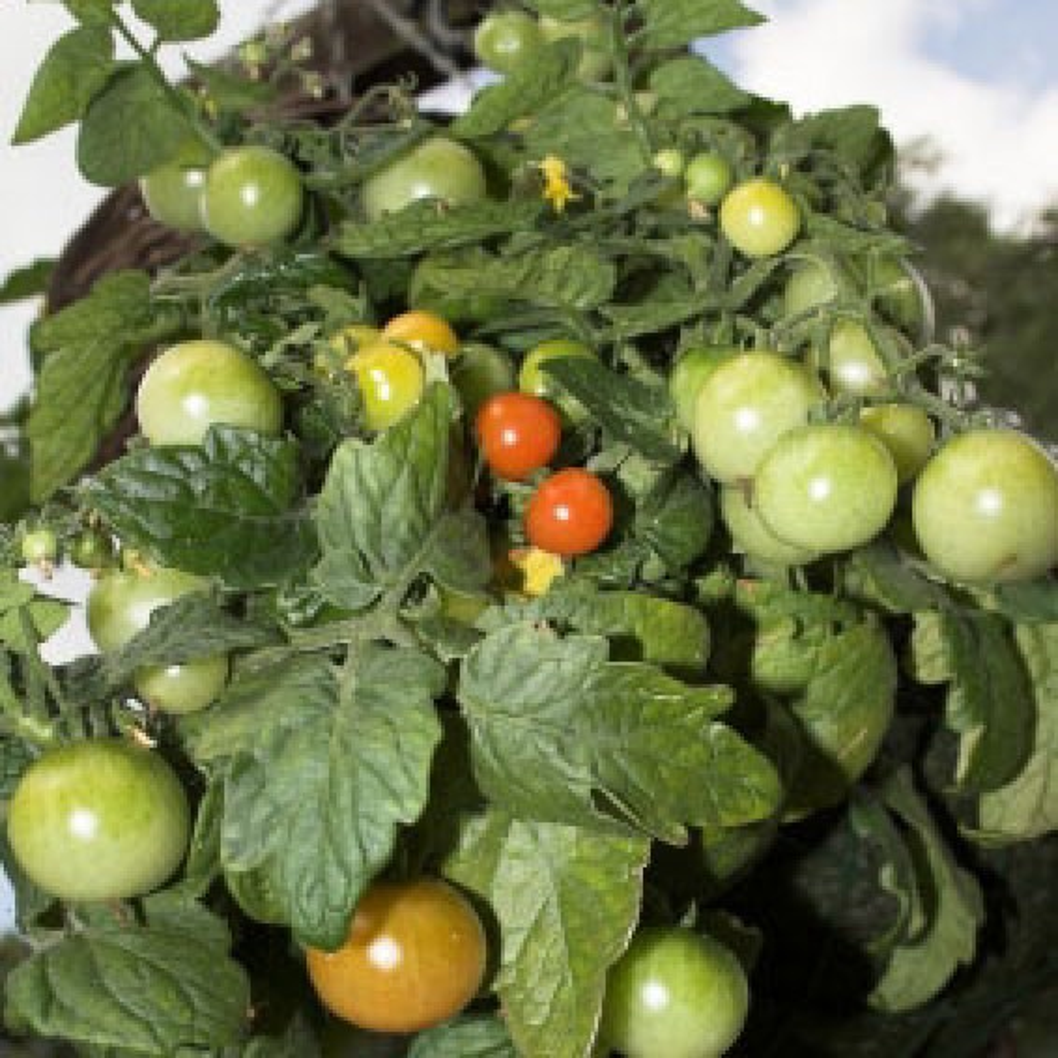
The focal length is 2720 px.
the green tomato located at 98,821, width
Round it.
3 cm

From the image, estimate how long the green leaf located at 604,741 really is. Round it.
6 cm

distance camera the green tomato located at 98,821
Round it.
47 cm

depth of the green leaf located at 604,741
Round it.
47 cm

